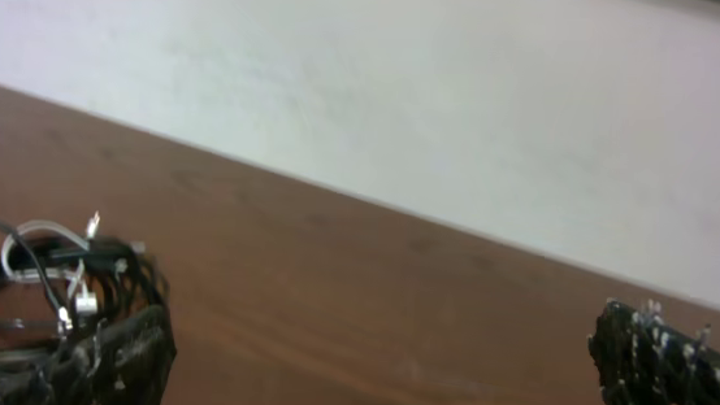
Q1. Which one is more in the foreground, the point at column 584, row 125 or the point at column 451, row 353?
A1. the point at column 451, row 353

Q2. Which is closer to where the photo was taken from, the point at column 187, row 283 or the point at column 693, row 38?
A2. the point at column 187, row 283

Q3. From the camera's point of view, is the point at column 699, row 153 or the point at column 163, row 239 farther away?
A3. the point at column 699, row 153

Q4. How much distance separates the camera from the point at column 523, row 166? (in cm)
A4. 58.5 centimetres

